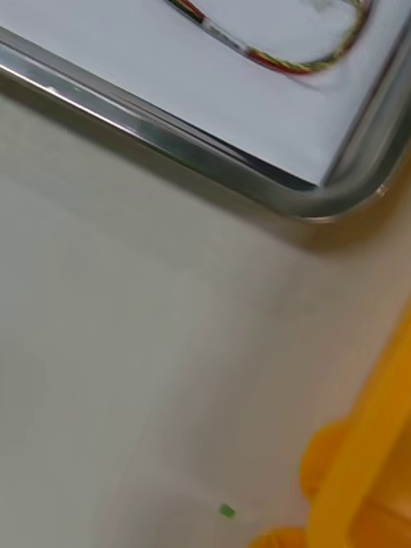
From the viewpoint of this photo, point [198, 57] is 261 mm away.
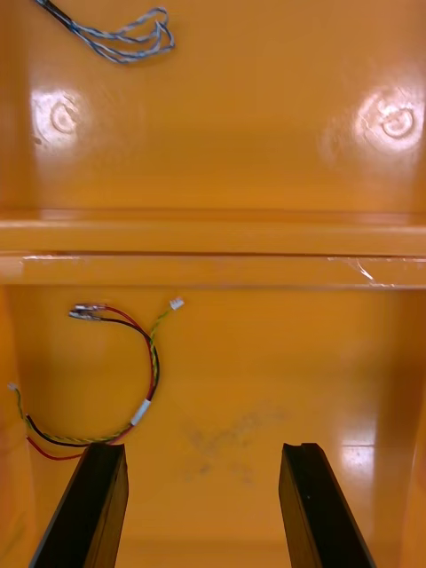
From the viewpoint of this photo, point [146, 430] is 265 mm away.
